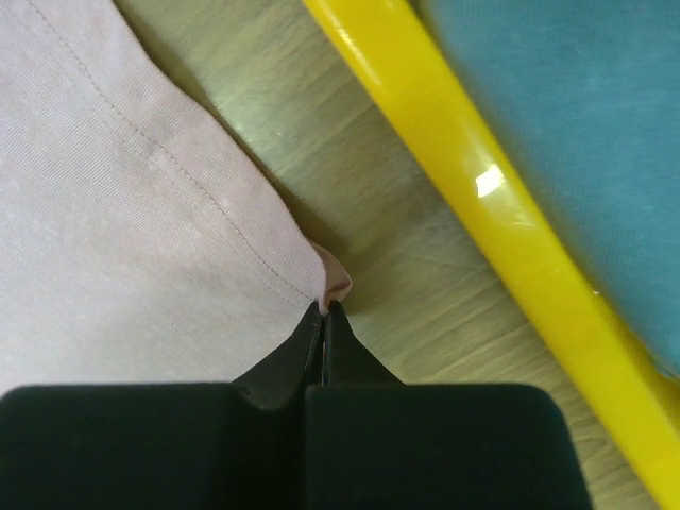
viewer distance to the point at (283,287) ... 14.9 centimeters
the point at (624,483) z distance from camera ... 17.9 centimeters
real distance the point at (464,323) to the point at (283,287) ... 6.7 centimeters
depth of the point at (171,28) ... 11.9 centimeters
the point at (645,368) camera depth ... 8.3 centimeters
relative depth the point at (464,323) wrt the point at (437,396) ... 11.8 centimeters
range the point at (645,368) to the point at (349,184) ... 9.1 centimeters
